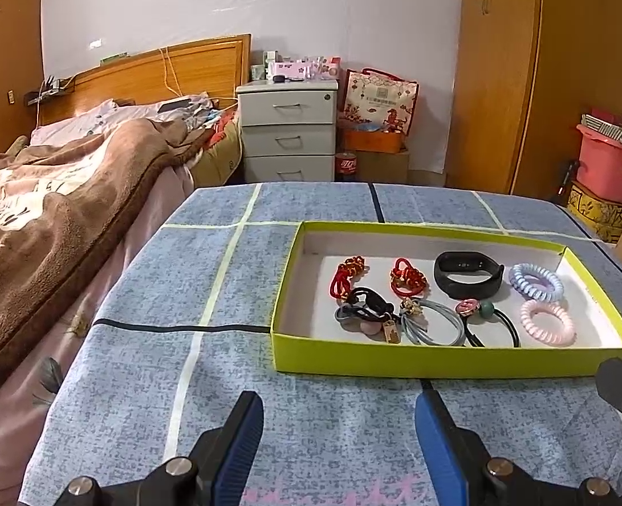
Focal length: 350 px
Compute the depth of the spot at 177,505 in camera coordinates. I need it in inches. No need to be exact. Leave out the unit. 2
Could you check which is nearer to the camera, the spot at 473,91 or the spot at 439,389? spot at 439,389
At what distance from the camera does the spot at 486,267 appear, in inches? No need to be exact. Leave out the unit. 12
nearer the camera? the spot at 387,144 or the spot at 589,75 spot at 589,75
If I drew a straight line from the spot at 220,159 to the spot at 589,75, how long would it be, in inches? No need to be exact. Leave out the unit. 53
The spot at 473,91 is how far from the spot at 439,389, in inches? No need to be exact. Leave out the unit. 61
What is the distance between the spot at 387,144 and the spot at 177,505, measured point to point, in inches? No need to be exact. Leave out the unit. 68
